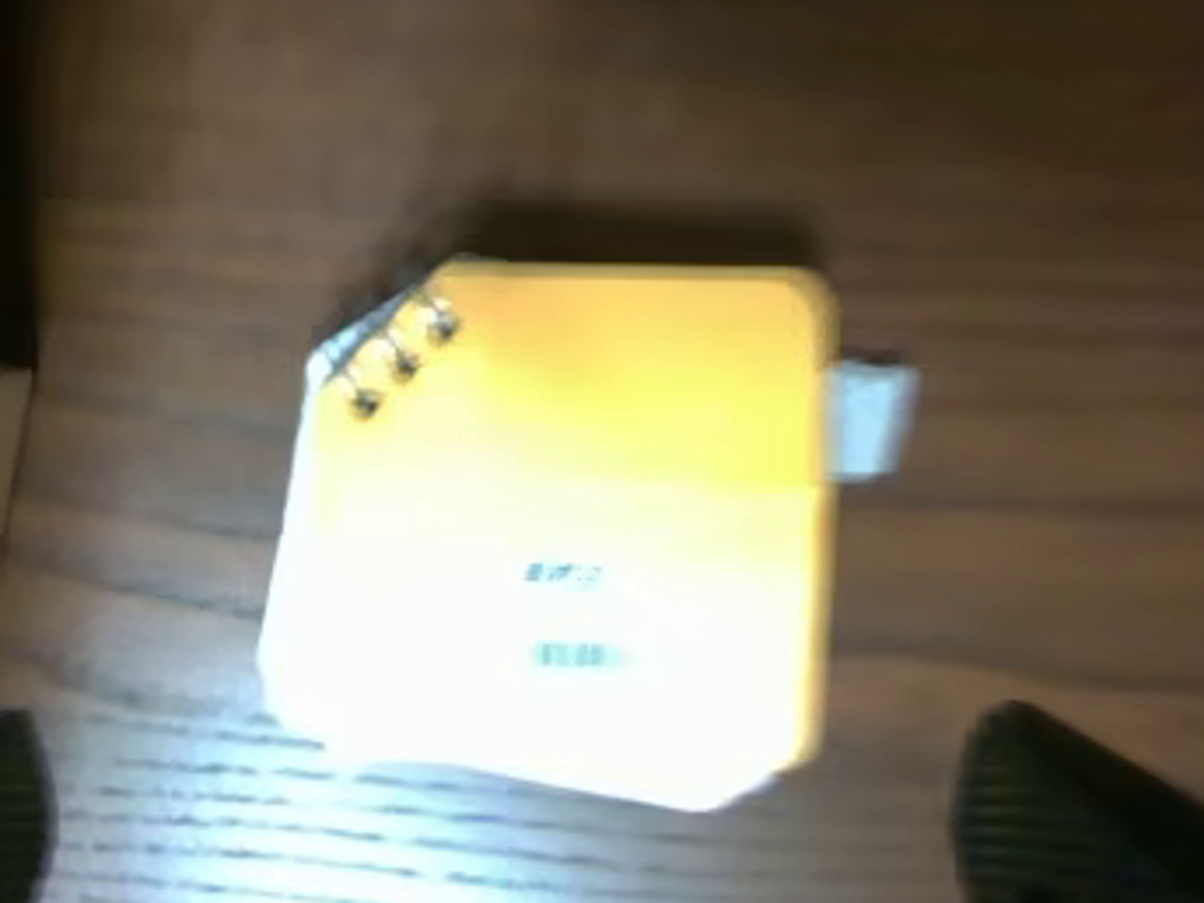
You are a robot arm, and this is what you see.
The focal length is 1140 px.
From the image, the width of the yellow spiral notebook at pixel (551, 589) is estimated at 8.5 cm.
